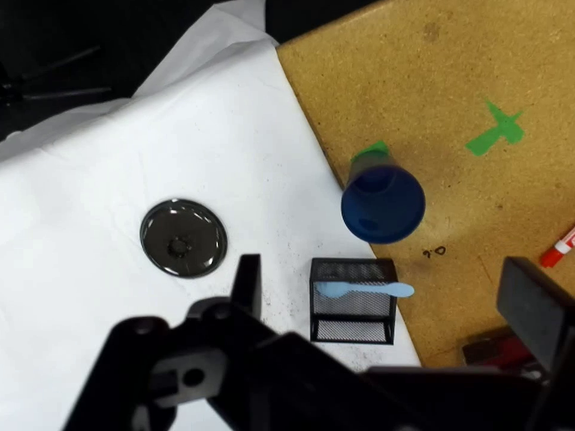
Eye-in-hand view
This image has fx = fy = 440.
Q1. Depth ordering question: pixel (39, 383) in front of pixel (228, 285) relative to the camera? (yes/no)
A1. no

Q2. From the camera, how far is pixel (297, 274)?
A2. 629 millimetres

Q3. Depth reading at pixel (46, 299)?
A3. 699 millimetres

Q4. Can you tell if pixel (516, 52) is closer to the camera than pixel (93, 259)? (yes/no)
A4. yes

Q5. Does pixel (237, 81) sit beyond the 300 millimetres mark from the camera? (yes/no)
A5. yes

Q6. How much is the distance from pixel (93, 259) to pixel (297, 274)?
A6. 304 millimetres

